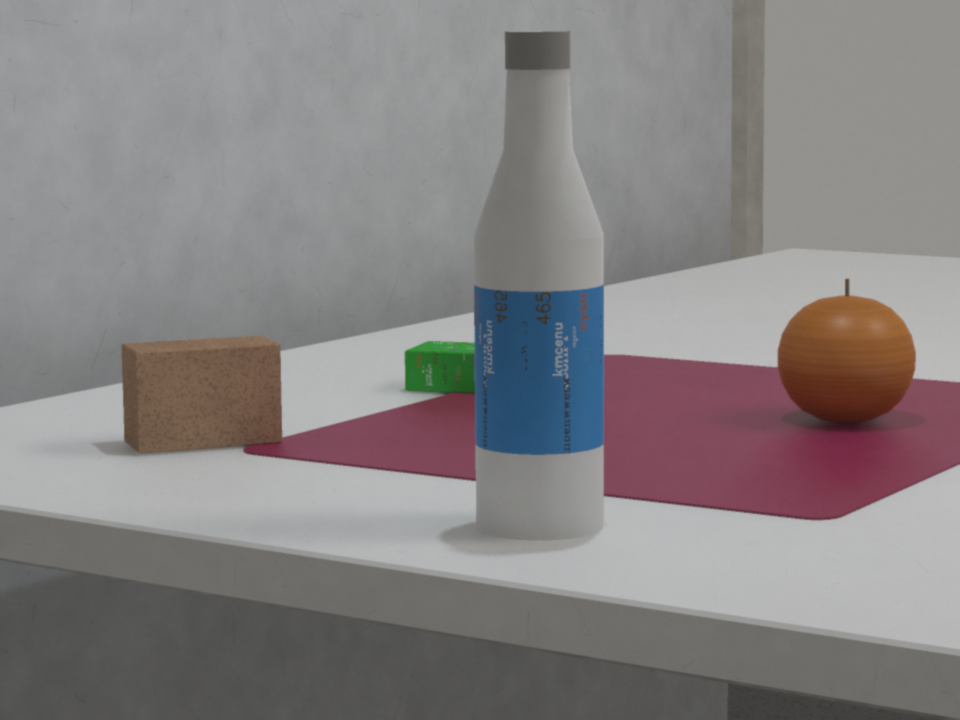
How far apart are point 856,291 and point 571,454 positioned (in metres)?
0.956

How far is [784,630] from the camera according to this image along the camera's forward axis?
97.3cm

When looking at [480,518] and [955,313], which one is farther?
[955,313]

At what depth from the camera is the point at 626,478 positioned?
1.258m

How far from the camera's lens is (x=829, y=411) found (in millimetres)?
1391

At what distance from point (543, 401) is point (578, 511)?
55 mm

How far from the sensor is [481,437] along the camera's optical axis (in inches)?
44.64

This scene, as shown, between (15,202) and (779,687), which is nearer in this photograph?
(779,687)

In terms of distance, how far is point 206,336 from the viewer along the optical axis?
1.769 metres

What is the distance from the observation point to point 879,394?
1382mm

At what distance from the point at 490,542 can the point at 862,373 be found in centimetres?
33.7

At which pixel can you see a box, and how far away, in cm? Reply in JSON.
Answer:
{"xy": [201, 393], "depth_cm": 134.3}

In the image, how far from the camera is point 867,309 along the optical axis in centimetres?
138.8

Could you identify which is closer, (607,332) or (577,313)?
(577,313)

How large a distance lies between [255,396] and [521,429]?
0.277 m

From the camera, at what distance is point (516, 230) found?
1106mm

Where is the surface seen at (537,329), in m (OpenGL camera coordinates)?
(0.026, 0.014, -1.109)

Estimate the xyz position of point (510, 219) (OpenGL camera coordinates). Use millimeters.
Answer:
(14, 64, -1108)
